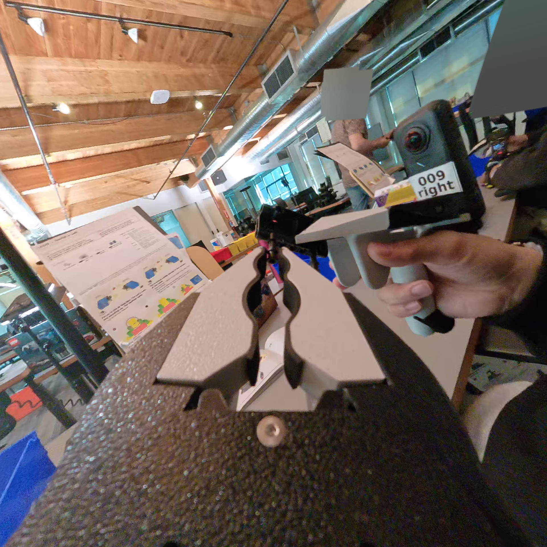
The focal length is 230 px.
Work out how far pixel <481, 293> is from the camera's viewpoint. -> 18.5 centimetres.
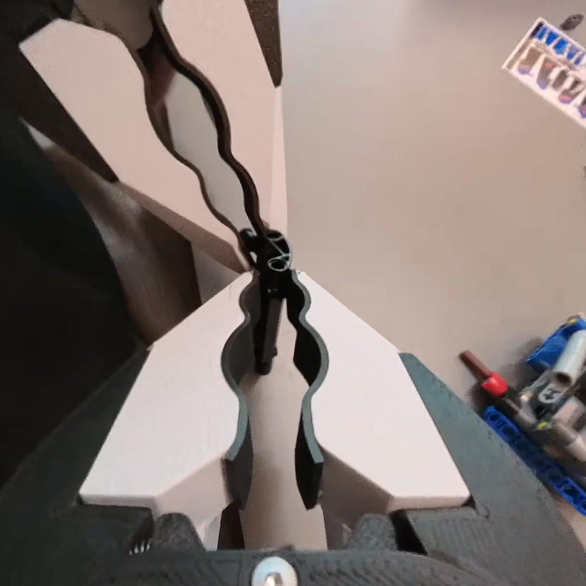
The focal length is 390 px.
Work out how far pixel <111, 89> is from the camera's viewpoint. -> 11.5 centimetres.
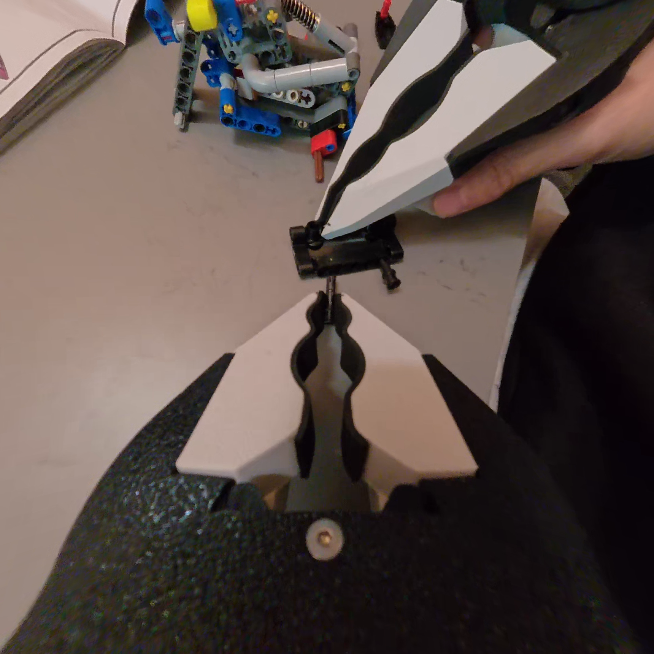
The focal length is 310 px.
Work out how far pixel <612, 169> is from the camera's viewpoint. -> 19.2 centimetres.
